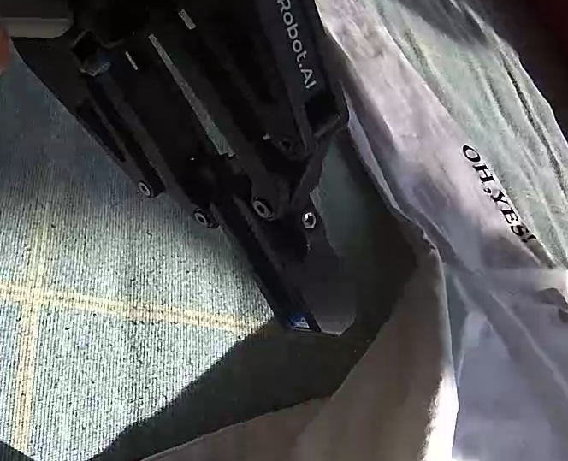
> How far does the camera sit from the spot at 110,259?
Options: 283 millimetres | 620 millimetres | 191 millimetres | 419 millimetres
283 millimetres
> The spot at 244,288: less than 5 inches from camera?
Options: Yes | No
No
